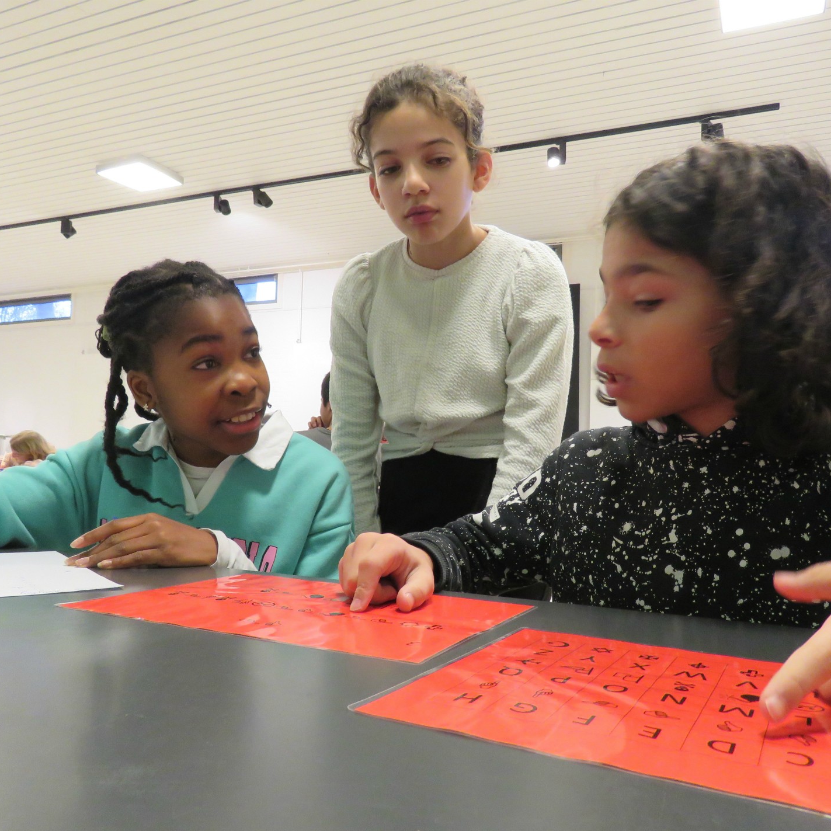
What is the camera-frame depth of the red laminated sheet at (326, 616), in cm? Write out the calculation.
Edges: (65, 604), (529, 607)
True size across the view ≈ 39.1 cm
Apparent size = sqrt((529 - 65)^2 + (607 - 604)^2) = 464 px
Focal length ≈ 680 px
Distance = focal length * true size / apparent size = 680 * 39.1 / 464 = 57.3 cm
